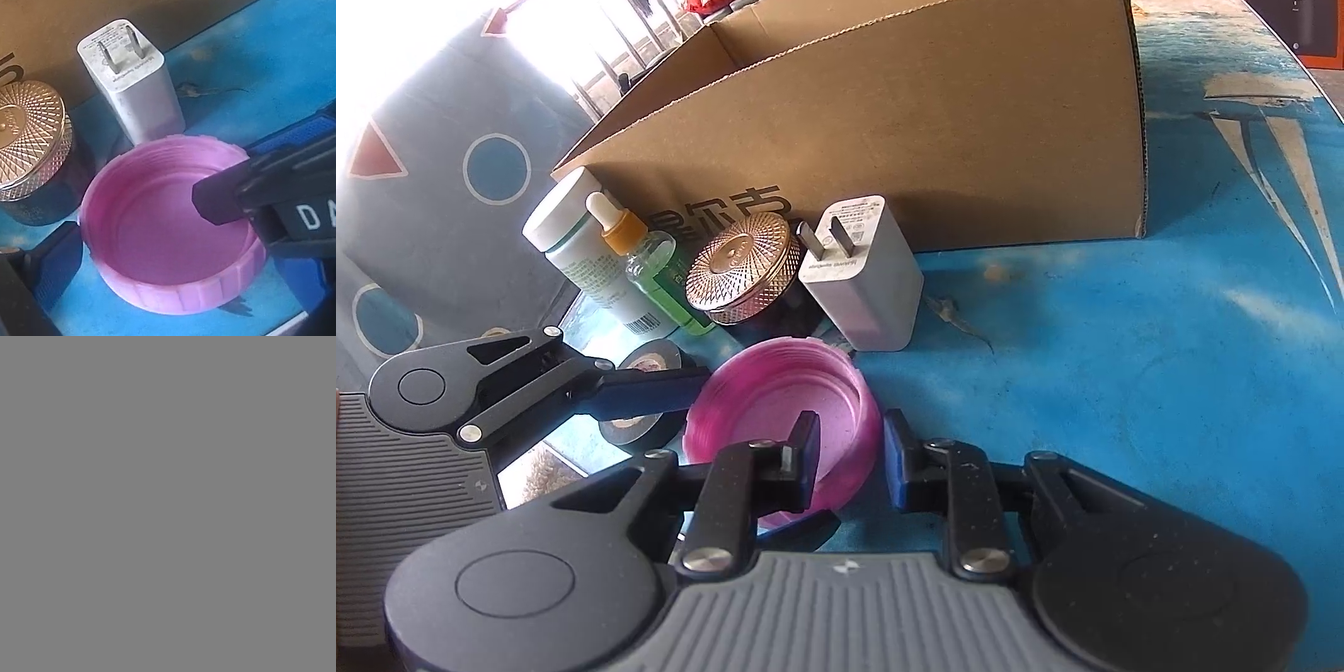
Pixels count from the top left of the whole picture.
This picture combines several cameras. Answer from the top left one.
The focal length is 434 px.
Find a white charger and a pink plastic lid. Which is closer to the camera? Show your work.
White charger: pixel (130, 81), depth ≈ 17.2 cm
Pink plastic lid: pixel (175, 231), depth ≈ 15.0 cm
Depths: 15.0 < 17.2
Closer to the camera: pink plastic lid
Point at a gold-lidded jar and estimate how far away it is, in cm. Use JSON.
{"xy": [14, 150], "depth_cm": 16.8}
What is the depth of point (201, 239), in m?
0.146
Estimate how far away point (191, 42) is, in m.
0.245
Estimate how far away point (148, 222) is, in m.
0.154
